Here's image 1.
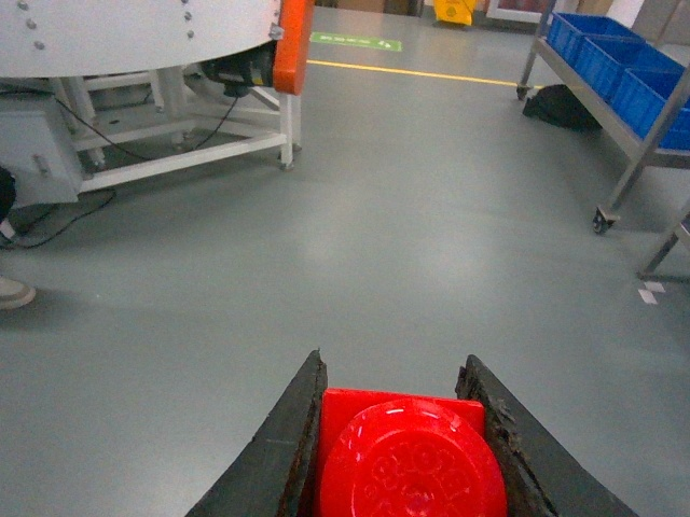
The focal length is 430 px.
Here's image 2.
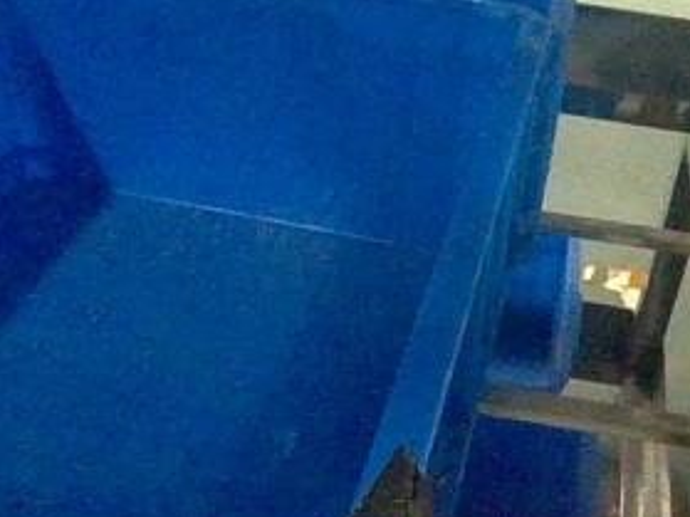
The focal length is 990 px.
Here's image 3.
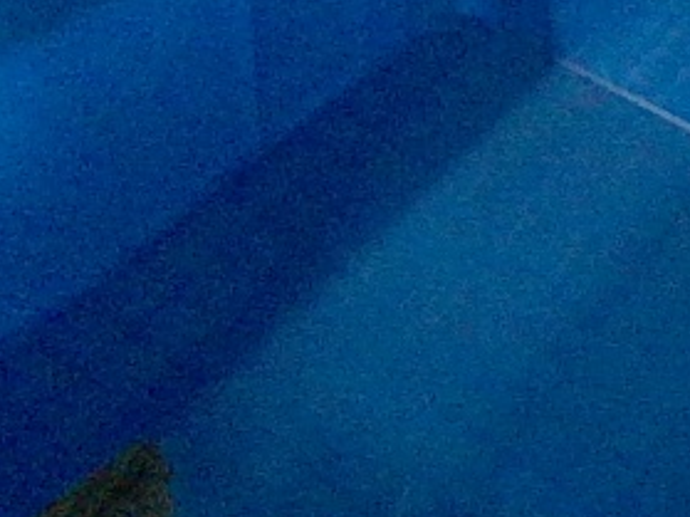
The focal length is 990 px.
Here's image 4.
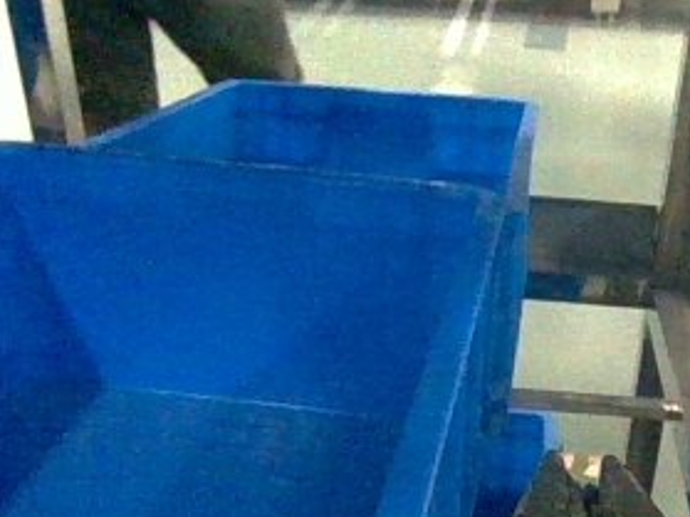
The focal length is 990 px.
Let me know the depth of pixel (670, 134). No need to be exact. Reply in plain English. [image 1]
About 1.6 m from the camera.
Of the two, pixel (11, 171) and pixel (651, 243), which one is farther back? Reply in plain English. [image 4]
Pixel (651, 243) sits farther back.
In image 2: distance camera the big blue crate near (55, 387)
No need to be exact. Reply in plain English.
Looks like 0.5 m.
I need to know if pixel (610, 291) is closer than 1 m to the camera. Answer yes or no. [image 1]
No.
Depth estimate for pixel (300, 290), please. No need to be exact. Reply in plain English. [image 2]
0.6 m or so.
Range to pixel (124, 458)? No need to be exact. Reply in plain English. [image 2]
Looks like 0.5 m.
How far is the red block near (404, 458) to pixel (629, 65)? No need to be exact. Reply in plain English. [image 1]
My estimate is 2.8 m.
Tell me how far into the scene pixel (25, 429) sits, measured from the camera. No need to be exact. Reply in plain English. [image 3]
Looks like 0.3 m.
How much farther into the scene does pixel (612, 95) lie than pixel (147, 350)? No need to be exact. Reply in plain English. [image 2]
Roughly 0.4 m.
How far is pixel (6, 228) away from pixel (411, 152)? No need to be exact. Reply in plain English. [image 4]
Somewhere around 0.5 m.
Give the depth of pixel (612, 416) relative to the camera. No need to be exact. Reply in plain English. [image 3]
I'd estimate 0.3 m.
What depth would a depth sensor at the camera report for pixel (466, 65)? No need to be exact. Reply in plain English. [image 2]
Roughly 0.5 m from the viewpoint.
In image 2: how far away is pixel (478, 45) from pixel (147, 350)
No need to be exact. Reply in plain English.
Around 0.2 m.
